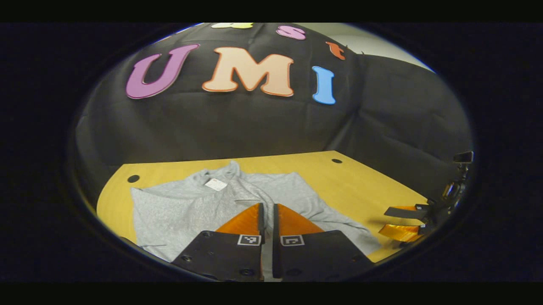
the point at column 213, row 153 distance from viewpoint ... 52 centimetres.
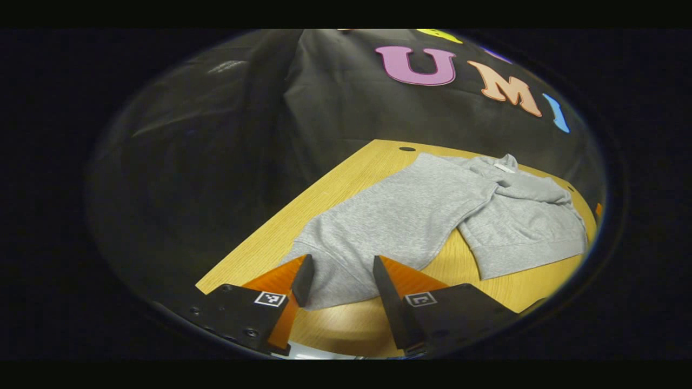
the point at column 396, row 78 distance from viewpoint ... 50 centimetres.
